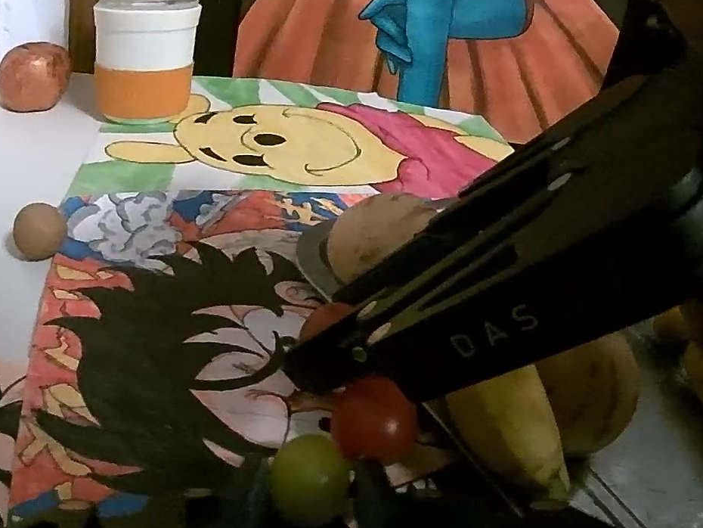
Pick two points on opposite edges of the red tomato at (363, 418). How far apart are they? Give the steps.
Actual size ≈ 2.8 cm
Endpoints: (331, 415), (418, 424)
Size in pixels = √((418 - 331)² + (424 - 415)²) = 87 px
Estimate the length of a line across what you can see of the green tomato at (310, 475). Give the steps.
Actual size ≈ 2.7 cm
Endpoints: (310, 433), (310, 527)
Size in pixels = 527 - 433 = 94 px
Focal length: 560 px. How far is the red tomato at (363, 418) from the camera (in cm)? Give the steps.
Depth = focal length · actual size / size in pixels = 560 · 2.8 / 87 = 18.0 cm
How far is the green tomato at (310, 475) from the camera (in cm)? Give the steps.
Depth = focal length · actual size / size in pixels = 560 · 2.7 / 94 = 16.1 cm
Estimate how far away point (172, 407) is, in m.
0.189
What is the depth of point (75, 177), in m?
0.318
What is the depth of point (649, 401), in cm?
22.8
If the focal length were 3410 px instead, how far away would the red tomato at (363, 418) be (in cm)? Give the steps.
Depth = focal length · actual size / size in pixels = 3410 · 2.8 / 87 = 109.7 cm
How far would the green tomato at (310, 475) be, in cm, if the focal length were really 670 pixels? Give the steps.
Depth = focal length · actual size / size in pixels = 670 · 2.7 / 94 = 19.2 cm
